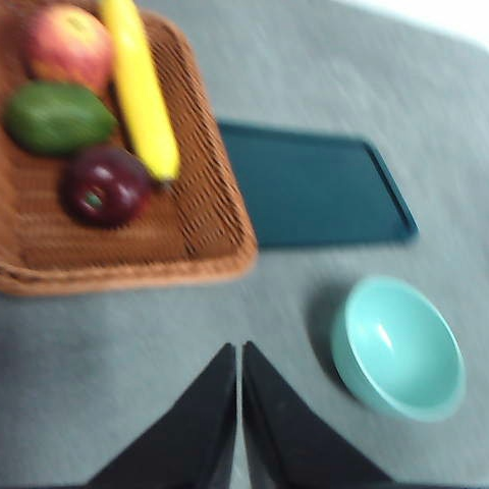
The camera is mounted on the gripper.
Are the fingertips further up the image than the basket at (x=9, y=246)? No.
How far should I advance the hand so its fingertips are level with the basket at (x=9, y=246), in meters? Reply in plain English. Looking down the gripper's axis, the fingertips are behind the basket at (x=9, y=246) by 0.186 meters.
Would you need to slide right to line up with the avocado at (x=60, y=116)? No.
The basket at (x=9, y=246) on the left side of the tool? Yes.
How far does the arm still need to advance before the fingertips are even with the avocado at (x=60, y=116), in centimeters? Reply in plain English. The approach-axis offset between the TCP and the avocado at (x=60, y=116) is 25.1 centimeters.
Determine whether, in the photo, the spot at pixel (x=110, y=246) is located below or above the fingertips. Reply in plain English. The spot at pixel (x=110, y=246) appears above the fingertips in the photo.
